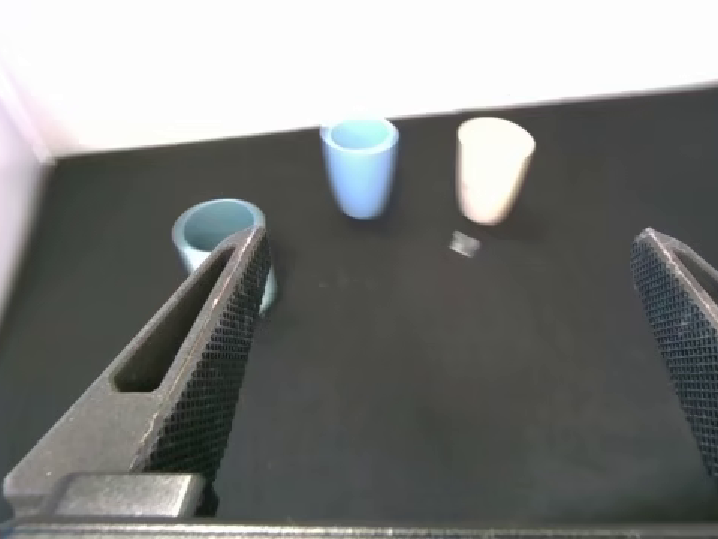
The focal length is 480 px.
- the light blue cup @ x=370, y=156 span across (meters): 0.074
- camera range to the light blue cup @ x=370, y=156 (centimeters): 49.9
